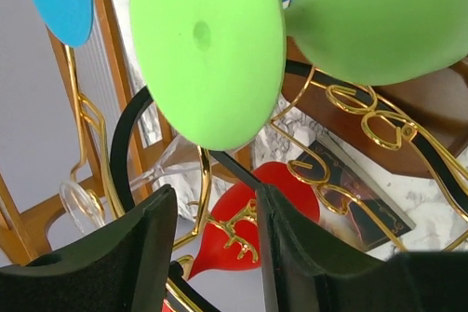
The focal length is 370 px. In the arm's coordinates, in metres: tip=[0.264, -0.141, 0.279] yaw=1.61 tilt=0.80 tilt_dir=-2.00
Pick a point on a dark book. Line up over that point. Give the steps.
Dark book: at (347, 220)
Spot straight below the gripper: (216, 191)
Error right in the image: about -0.038 m (as if seen from straight overhead; perspective puts the point's pixel right of the landing spot)
Error up in the image: about -0.219 m
Image right, in the arm's axes = (cos(yaw), sin(yaw)) = (cos(1.61), sin(1.61)) = (-0.039, 0.999)
Image up, in the arm's axes = (-sin(yaw), cos(yaw)) = (-0.999, -0.039)
Move = error right * image right + error up * image up = -0.038 * (-0.039, 0.999) + (-0.219) * (-0.999, -0.039) = (0.220, -0.029) m
Target = tip + move = (0.264, -0.141) + (0.220, -0.029) = (0.484, -0.170) m
Length of the move = sqrt(0.220^2 + (-0.029)^2) = 0.222 m
Already lined up (within 0.02 m)? 0.222 >= 0.02, so no
